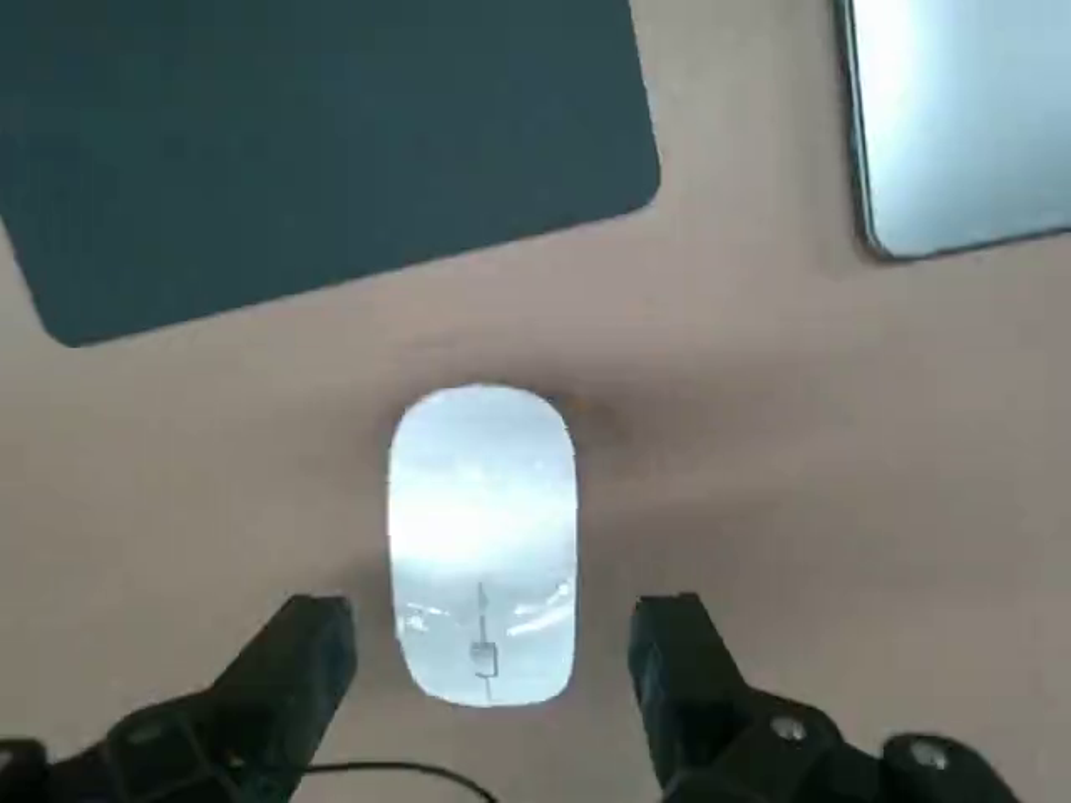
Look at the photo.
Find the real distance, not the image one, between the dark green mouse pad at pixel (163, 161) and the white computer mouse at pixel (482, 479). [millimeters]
~144 mm
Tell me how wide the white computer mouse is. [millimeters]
~56 mm
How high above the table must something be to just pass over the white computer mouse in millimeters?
~30 mm
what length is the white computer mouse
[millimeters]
~104 mm
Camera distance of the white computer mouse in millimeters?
~190 mm
